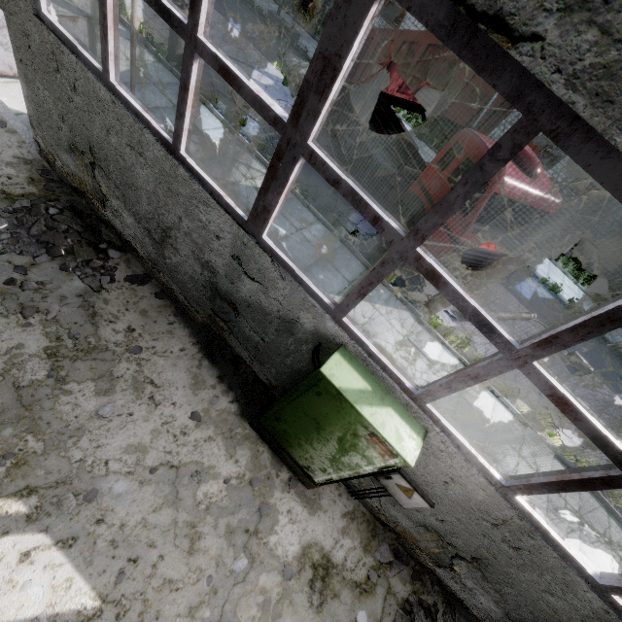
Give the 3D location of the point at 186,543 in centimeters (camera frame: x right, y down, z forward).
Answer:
(-160, 299, 399)

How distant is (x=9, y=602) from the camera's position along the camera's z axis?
315 cm

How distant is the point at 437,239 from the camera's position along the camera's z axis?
755 centimetres

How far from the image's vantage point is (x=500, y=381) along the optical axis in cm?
897

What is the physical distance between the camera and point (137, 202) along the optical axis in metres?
4.70

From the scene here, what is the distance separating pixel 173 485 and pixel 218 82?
1173 cm

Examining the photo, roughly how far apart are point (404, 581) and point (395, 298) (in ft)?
19.9

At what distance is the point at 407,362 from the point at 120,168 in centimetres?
687

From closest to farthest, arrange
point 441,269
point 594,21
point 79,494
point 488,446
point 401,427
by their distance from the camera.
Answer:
point 594,21 → point 441,269 → point 401,427 → point 79,494 → point 488,446

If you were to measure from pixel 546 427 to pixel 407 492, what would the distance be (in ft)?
23.6

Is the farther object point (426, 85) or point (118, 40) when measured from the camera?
point (426, 85)

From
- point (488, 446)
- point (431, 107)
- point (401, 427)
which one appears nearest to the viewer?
point (401, 427)

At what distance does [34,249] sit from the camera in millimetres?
4984

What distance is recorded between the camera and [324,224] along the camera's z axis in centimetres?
902

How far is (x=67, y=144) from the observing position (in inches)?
199

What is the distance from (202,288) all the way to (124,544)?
11.1ft

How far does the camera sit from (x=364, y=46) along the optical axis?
10.0 meters

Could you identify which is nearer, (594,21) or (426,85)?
(594,21)

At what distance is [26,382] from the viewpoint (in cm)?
410

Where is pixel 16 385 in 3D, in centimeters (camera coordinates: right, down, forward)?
(-383, 97, 404)

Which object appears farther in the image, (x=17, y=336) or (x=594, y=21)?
(x=17, y=336)

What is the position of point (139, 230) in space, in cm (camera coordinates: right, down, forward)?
(-281, -131, 509)

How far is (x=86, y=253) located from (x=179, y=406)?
3.11m
